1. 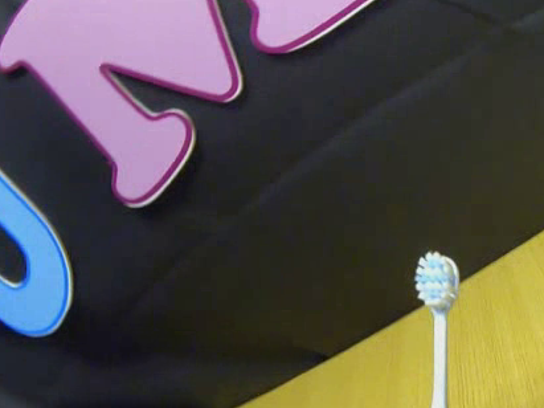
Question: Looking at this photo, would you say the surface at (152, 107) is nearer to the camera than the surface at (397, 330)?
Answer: yep

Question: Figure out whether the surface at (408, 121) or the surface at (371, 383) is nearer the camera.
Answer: the surface at (408, 121)

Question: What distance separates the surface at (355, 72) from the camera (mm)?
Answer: 332 mm

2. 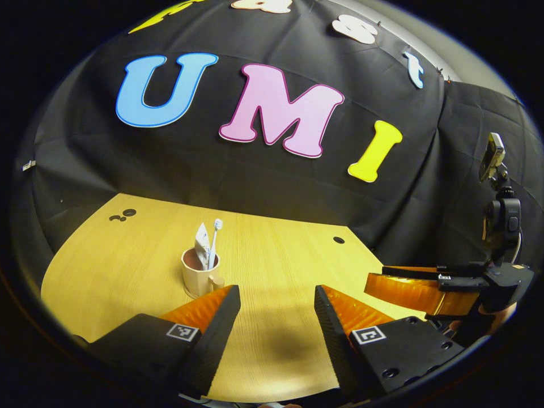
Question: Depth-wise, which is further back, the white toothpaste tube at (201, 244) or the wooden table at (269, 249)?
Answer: the wooden table

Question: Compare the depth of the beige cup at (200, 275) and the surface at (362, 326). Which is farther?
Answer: the beige cup at (200, 275)

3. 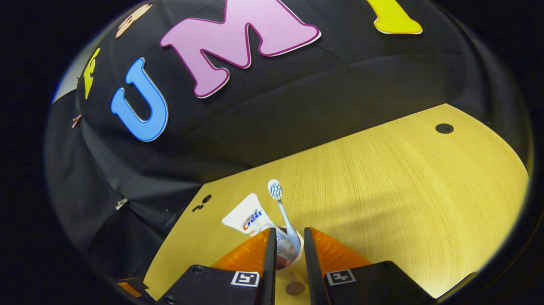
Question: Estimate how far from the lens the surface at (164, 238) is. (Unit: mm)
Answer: 735 mm

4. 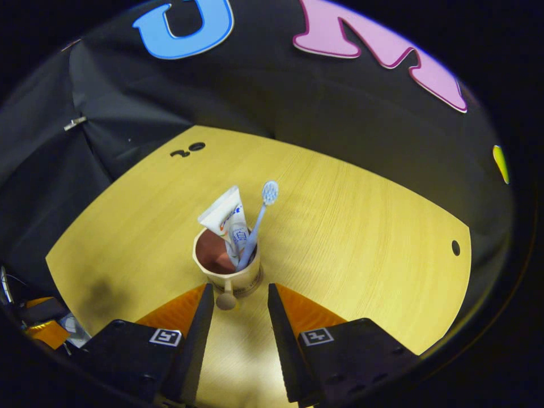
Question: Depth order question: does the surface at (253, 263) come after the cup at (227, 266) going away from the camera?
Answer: nope

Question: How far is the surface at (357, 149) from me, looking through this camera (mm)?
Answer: 408 mm

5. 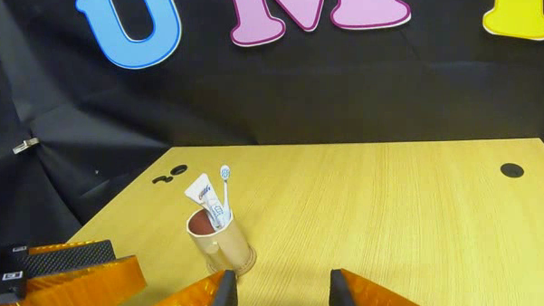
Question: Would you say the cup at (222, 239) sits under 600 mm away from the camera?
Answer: yep

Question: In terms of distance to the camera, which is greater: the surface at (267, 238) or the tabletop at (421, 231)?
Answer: the surface at (267, 238)

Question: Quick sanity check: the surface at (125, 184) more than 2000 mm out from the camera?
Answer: nope

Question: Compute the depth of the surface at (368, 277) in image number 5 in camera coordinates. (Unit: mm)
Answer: 352 mm

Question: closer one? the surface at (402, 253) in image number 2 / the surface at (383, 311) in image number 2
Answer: the surface at (383, 311) in image number 2

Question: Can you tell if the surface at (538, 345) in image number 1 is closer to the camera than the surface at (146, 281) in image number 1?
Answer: yep

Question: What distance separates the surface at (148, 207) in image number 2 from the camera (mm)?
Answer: 584 mm

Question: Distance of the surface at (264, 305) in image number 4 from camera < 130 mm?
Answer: nope

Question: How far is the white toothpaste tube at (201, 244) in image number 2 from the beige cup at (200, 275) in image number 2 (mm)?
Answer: 68 mm

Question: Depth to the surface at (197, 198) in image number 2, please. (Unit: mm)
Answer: 680 mm

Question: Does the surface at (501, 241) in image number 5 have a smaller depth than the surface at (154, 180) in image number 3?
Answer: yep

